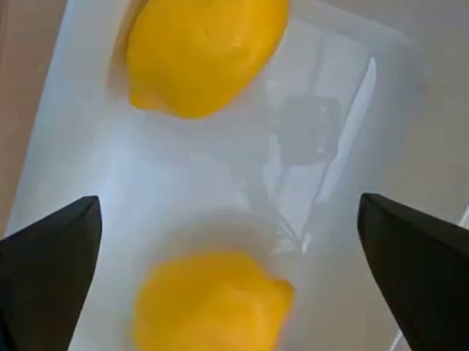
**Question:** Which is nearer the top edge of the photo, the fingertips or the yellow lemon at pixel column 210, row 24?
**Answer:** the yellow lemon at pixel column 210, row 24

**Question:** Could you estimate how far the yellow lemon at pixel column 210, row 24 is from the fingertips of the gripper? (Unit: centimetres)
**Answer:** about 6.3 centimetres

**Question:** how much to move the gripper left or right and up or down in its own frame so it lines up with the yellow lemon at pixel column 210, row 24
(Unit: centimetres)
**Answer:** 0.3 centimetres left, 4.8 centimetres up

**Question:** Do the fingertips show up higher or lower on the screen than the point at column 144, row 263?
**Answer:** higher

